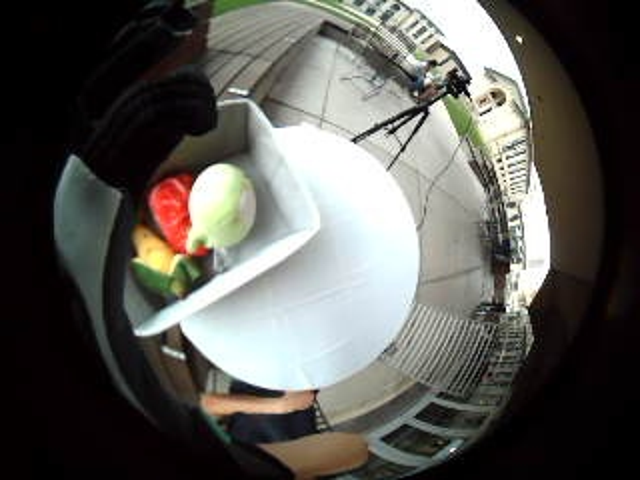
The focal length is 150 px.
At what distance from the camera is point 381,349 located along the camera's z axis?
0.422 meters

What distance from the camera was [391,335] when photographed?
432mm

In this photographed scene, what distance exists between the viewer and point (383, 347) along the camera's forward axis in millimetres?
425
